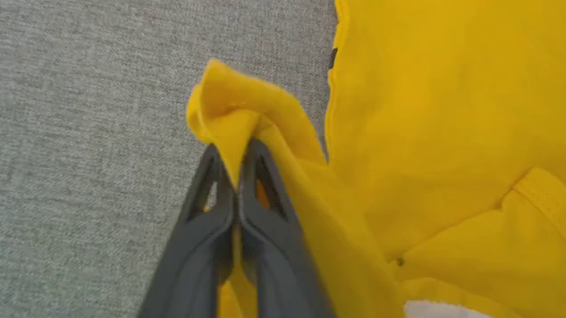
how far away is point (564,67) from the camera in this shot
Give it in cm. Reply in plain English.
Maybe 19.6 cm.
Find the depth of point (16,245). Give it in cm. Reply in plain English.
The depth is 13.2 cm.
distance from camera to point (511,235) in cm? Reply in plain English.
Around 15.8 cm.
